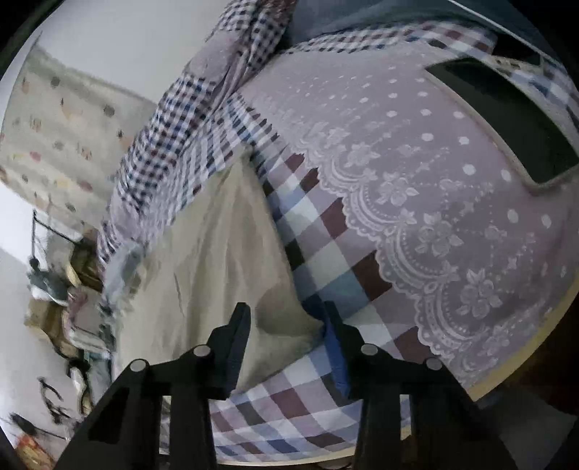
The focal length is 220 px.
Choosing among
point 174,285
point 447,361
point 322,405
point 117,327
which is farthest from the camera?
point 117,327

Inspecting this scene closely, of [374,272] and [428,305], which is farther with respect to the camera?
[374,272]

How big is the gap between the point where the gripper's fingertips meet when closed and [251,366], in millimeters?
55

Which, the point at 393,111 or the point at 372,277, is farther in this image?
the point at 393,111

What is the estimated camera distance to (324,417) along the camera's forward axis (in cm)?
10.4

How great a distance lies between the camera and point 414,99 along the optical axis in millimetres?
143

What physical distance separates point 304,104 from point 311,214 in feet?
0.73

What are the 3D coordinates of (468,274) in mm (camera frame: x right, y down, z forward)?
(95, 12, 86)

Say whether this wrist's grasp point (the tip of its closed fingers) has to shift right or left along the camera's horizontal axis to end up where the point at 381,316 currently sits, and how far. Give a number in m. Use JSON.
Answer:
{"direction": "right", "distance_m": 0.052}

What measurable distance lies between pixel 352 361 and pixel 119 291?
68.0 cm

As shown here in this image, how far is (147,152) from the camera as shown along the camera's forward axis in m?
0.74

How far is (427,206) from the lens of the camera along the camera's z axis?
0.11 m

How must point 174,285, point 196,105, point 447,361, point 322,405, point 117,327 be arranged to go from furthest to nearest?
point 196,105
point 117,327
point 174,285
point 322,405
point 447,361

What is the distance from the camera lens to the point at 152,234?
2.014 ft

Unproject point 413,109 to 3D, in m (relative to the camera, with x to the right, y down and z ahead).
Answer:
(0.111, -0.123, 0.141)

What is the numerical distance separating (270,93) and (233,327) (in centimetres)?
50.6

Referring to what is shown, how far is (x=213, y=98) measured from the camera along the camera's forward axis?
68.9cm

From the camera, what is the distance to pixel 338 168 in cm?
17.0

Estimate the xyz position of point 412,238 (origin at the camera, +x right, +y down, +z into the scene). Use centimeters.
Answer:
(7.3, -0.7, 11.4)

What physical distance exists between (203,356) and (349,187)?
0.469ft

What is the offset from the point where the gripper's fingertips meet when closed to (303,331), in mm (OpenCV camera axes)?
(10, 13, 0)

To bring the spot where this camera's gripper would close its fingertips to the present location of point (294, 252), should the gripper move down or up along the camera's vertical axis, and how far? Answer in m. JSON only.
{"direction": "up", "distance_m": 0.035}

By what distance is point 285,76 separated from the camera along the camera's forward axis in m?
0.42

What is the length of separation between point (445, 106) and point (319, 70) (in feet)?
1.01

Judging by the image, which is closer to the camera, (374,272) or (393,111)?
(374,272)

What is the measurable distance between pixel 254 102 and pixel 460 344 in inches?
22.46

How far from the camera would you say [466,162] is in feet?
0.33
